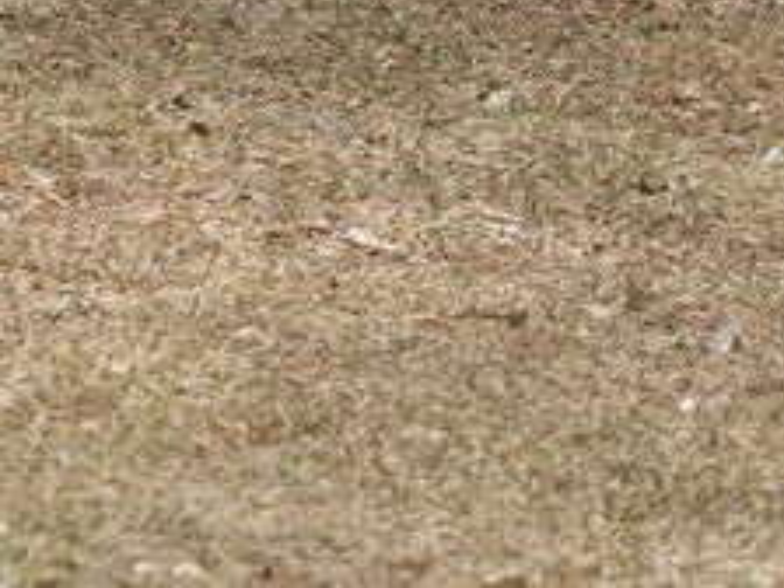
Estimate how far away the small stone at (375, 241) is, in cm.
1731.2
